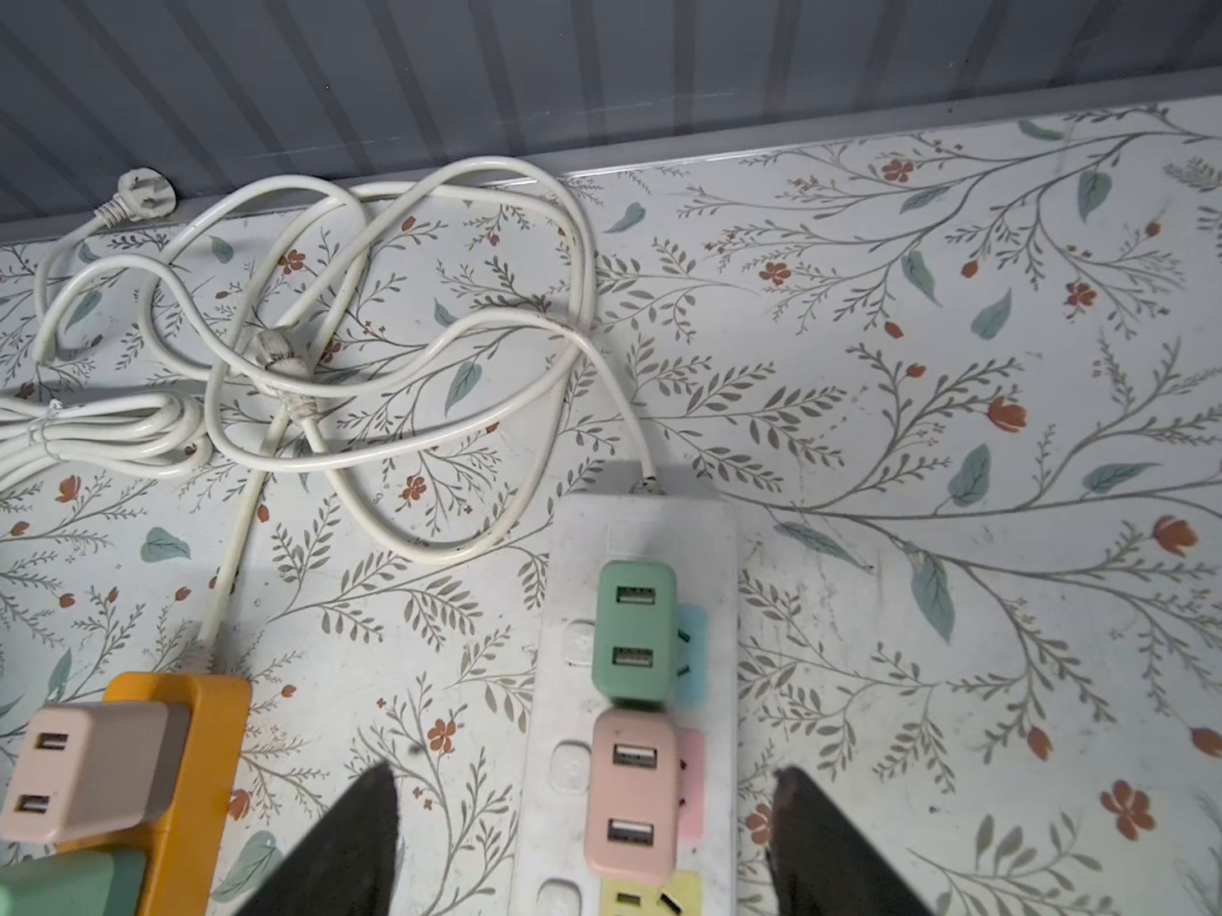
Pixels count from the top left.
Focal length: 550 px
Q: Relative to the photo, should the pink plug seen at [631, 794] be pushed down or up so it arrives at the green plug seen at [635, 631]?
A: up
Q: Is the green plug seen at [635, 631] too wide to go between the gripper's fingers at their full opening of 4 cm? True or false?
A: false
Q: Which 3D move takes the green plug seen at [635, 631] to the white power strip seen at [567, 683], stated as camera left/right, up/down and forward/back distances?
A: 2.3 cm to the left, then 3.0 cm down, then 4.2 cm forward
